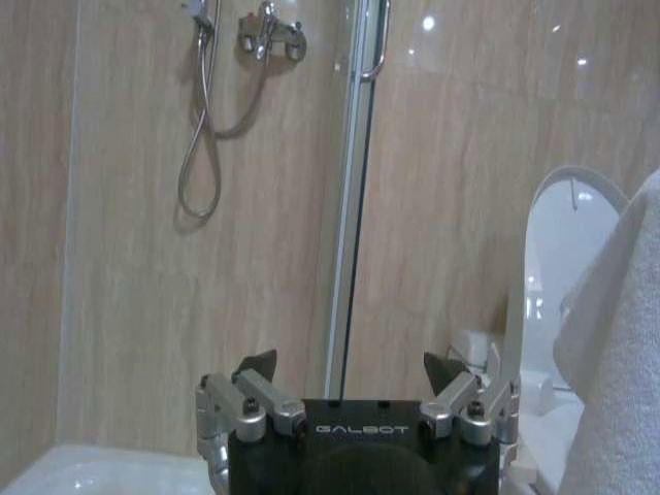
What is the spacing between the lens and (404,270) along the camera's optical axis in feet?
3.69

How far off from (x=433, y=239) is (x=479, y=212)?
173 mm

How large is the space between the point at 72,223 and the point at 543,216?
1.36 m

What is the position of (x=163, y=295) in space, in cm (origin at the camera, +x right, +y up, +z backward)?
(-54.1, -10.4, -104.8)

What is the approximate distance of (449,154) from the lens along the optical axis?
1126mm

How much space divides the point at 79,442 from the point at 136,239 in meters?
0.51

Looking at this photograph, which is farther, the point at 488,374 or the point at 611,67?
the point at 611,67

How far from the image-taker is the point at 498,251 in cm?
115.5

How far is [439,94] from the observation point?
1.11 m

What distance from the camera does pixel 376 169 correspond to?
1.10m

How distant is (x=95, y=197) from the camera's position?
101.4cm

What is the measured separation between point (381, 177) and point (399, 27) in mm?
372

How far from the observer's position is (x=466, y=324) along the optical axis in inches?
45.35

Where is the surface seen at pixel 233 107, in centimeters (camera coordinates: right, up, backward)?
(-32.1, 33.7, -104.9)

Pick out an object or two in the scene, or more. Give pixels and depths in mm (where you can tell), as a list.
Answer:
- shower mixer (273,37): 1006 mm
- towel (619,350)
- toilet lid (562,268): 896 mm

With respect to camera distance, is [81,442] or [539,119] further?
[539,119]

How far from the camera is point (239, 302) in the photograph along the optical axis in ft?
3.52
